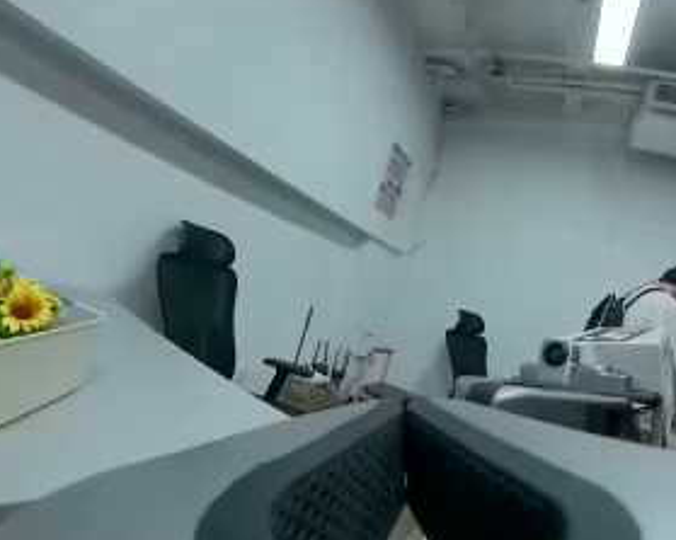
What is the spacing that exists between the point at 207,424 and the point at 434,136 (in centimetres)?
314.6

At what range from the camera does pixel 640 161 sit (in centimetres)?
236.7

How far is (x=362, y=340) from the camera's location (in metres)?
3.11

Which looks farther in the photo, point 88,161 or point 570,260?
point 570,260

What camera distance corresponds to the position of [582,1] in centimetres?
153.9

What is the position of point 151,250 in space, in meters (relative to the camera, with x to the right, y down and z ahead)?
(-0.764, -0.069, 1.457)

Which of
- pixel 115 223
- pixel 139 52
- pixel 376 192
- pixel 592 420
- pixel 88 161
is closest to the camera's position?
pixel 592 420

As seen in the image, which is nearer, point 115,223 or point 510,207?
point 115,223

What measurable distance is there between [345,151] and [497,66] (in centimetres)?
126.9

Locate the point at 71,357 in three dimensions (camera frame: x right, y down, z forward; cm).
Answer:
(-44.7, 15.1, 56.1)

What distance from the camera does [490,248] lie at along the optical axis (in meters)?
2.92

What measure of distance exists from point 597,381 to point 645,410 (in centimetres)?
3.4

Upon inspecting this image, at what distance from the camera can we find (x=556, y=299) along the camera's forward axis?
8.566 ft

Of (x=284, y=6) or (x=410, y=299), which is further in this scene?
(x=410, y=299)

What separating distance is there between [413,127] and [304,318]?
67.37 inches

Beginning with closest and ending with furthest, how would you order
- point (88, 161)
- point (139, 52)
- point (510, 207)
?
point (139, 52)
point (88, 161)
point (510, 207)

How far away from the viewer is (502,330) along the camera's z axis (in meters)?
2.78

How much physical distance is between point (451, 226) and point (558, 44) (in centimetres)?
174.3

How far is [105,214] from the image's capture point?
1256 mm

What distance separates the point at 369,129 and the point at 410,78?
27.53 inches

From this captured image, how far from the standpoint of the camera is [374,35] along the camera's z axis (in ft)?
6.62

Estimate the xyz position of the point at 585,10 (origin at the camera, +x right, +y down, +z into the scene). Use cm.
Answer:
(153.3, -165.7, 165.5)

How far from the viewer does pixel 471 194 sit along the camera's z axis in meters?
3.06
